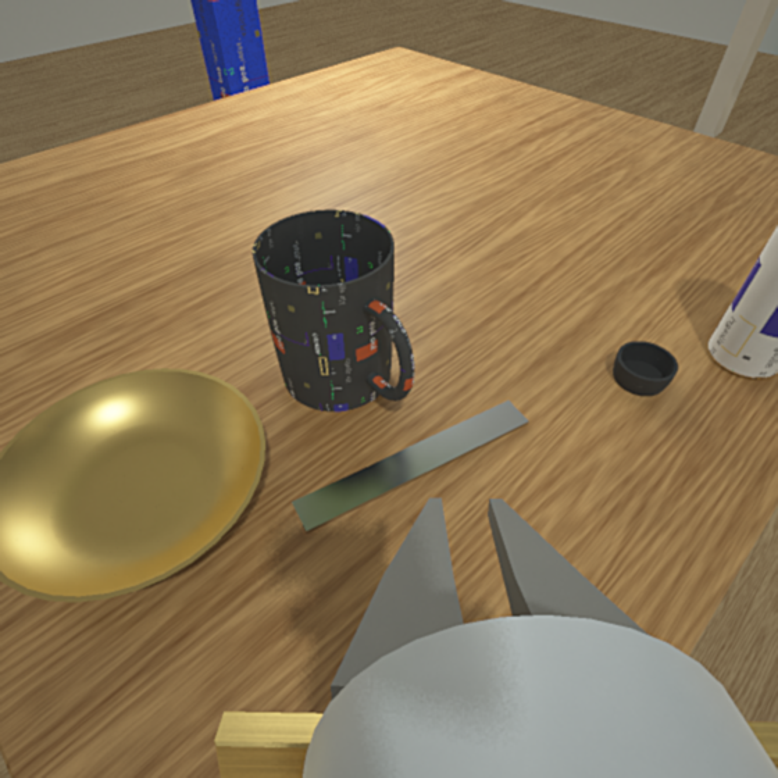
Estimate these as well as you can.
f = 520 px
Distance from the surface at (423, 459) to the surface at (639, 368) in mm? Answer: 196 mm
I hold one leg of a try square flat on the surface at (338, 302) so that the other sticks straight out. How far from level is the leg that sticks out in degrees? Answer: 0°
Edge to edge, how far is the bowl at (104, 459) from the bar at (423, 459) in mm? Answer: 29 mm
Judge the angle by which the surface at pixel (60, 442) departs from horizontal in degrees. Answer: 40°
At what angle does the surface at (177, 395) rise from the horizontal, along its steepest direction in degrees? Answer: 43°
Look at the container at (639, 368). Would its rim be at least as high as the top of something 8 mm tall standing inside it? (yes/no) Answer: yes
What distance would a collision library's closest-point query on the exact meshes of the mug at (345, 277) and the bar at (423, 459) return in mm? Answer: 33 mm
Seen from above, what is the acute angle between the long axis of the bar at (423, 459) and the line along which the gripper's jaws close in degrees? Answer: 31°
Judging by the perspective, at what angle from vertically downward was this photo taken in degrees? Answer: 43°
